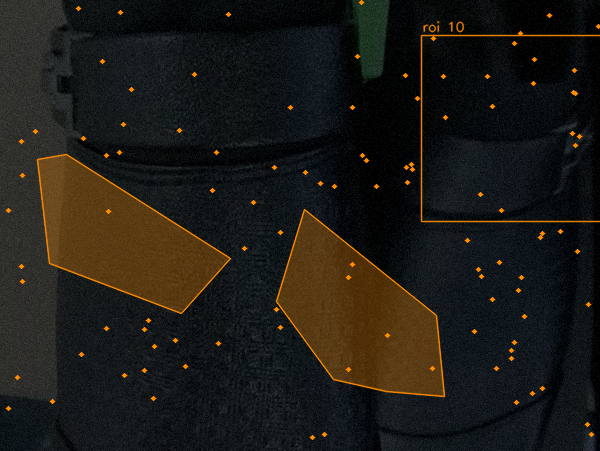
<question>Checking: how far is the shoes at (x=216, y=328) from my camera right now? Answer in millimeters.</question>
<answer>Depth: 113 millimeters.</answer>
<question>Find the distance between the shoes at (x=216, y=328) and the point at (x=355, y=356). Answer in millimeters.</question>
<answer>roughly 30 millimeters</answer>
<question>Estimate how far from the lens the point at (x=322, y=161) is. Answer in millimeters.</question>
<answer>Around 115 millimeters.</answer>
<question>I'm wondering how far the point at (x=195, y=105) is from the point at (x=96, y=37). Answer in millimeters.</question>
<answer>They're about 24 millimeters apart.</answer>
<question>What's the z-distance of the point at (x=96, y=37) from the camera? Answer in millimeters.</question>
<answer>Estimated at 107 millimeters.</answer>
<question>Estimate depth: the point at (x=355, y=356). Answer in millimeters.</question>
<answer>Depth: 126 millimeters.</answer>
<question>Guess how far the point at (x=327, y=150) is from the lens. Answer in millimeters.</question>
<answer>The point at (x=327, y=150) sits about 115 millimeters away.</answer>
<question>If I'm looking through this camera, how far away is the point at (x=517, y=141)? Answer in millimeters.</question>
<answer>155 millimeters.</answer>
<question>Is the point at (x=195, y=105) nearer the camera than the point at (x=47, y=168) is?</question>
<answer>Yes</answer>
